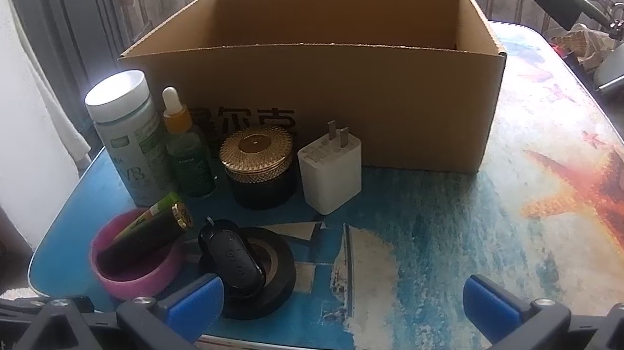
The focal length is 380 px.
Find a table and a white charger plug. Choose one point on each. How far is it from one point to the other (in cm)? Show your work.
Table: at (488, 245), depth ~ 29.3 cm
White charger plug: at (331, 172), depth ~ 30.8 cm
Offset across the image ~ 14.4 cm
Depth offset = 30.8 - 29.3 = 1.5 cm
Distance = sqrt(offset across the image**2 + depth offset**2) = sqrt(14.4**2 + 1.5**2) = 14.5 cm
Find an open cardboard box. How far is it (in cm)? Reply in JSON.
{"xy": [327, 104], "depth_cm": 33.7}
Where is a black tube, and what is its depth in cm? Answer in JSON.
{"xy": [143, 235], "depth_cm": 26.9}
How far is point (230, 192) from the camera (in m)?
0.355
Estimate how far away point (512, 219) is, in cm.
31.3
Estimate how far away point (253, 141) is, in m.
0.338
